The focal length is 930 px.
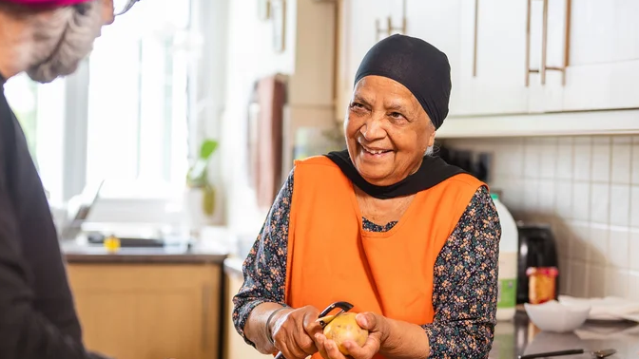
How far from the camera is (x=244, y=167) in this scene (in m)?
3.97

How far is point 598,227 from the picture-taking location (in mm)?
2486

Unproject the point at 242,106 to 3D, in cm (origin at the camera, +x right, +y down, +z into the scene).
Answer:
(-34, -32, 408)

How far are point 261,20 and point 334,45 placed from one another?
534mm

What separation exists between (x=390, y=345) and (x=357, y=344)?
0.34ft

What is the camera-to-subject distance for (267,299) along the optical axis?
1681 mm

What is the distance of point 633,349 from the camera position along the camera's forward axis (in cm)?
203

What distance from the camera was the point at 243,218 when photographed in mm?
4097

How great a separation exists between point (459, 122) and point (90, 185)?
2.37 m

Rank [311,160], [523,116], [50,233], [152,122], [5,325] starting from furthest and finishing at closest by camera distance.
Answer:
[152,122], [523,116], [311,160], [50,233], [5,325]

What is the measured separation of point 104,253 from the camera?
143 inches

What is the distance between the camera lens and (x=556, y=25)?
2.04 m

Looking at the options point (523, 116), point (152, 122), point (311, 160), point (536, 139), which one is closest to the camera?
point (311, 160)

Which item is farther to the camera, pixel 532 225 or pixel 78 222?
pixel 78 222

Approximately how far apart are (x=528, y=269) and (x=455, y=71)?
1.88 feet

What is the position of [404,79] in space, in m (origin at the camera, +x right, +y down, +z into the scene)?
(0.15, -0.18, 1.64)

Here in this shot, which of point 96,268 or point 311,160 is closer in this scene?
point 311,160

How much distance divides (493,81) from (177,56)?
255 cm

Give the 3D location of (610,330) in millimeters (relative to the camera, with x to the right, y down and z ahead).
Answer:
(697, 363, 2221)

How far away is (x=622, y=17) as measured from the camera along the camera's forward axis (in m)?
1.83

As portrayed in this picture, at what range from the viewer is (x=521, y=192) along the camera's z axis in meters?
2.82

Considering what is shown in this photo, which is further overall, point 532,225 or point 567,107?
point 532,225

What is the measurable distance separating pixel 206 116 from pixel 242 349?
1.55 meters
